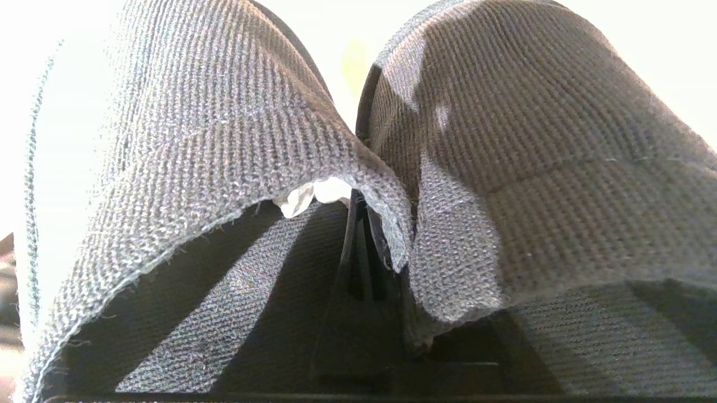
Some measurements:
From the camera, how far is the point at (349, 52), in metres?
0.371
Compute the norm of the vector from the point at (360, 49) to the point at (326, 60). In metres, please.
0.036
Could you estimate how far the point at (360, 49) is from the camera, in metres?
0.370
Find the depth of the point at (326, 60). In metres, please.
0.375
